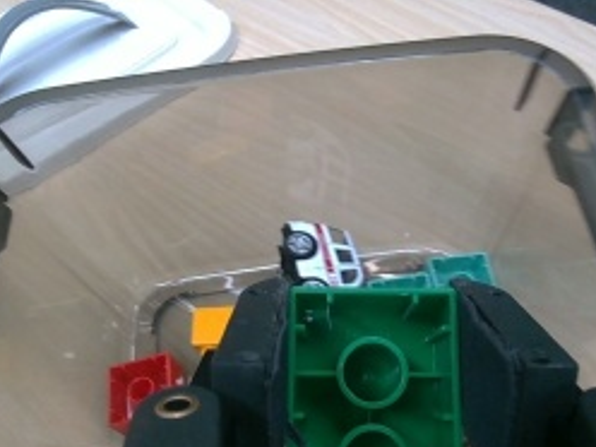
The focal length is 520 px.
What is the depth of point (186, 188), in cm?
25.9
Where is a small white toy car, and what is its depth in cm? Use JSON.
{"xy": [320, 263], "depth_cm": 25.8}
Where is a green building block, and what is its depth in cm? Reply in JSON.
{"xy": [462, 265], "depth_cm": 27.6}
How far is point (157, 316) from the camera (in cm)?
30.0
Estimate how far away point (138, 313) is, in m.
0.302
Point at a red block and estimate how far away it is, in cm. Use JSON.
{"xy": [140, 376], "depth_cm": 26.0}
